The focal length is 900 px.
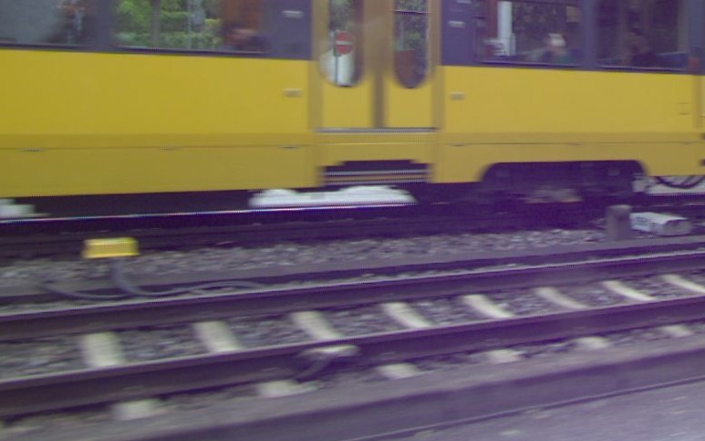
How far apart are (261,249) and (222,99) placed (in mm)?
1494

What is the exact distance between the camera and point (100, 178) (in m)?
9.04

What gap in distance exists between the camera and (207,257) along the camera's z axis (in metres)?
8.58

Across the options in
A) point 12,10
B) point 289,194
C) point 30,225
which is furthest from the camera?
point 30,225

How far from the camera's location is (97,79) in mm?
8892

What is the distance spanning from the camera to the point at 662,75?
1114 cm

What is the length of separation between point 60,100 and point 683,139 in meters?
7.48

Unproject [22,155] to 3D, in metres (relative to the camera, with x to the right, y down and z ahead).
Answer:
(-2.95, -0.60, 8.79)

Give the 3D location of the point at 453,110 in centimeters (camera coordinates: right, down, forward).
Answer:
(116, -120, 1015)

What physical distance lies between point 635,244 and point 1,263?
5.93m

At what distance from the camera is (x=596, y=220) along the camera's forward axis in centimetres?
1085

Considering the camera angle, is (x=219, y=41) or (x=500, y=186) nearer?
(x=219, y=41)

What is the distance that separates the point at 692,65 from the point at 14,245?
826 centimetres

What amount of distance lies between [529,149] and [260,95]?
3.27 meters

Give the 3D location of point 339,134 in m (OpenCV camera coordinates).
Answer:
(-0.13, -0.88, 9.72)

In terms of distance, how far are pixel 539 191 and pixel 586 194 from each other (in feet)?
2.61

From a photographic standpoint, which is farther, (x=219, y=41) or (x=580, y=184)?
(x=580, y=184)

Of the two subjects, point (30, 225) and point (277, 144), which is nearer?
point (277, 144)

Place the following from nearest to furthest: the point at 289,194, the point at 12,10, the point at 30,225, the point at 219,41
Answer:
the point at 12,10 < the point at 219,41 < the point at 289,194 < the point at 30,225

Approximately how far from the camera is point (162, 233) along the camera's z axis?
9699 mm

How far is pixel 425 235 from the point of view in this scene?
9.97 m

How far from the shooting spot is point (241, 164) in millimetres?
9444

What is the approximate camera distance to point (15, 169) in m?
8.78
